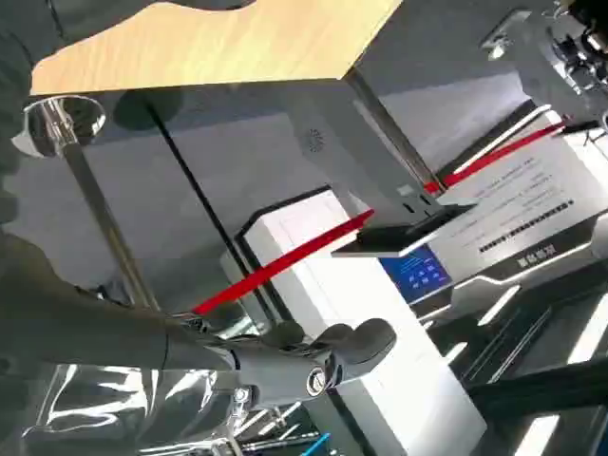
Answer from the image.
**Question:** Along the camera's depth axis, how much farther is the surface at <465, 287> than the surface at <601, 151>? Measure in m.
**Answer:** approximately 1.94 metres

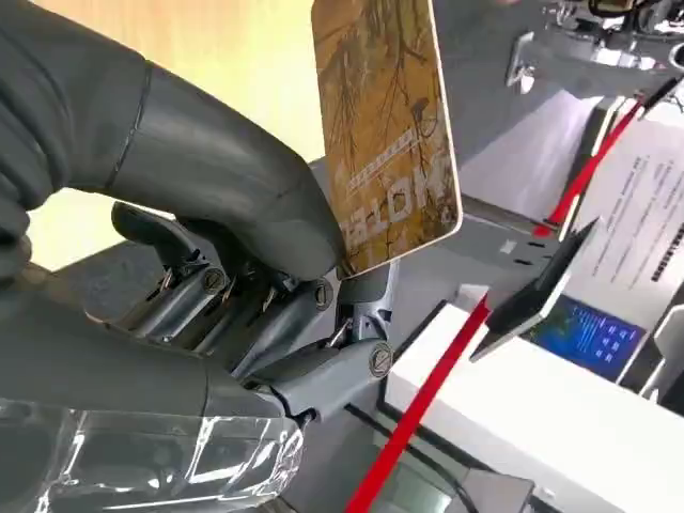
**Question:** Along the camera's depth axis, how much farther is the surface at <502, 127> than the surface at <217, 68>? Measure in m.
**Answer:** approximately 3.16 metres

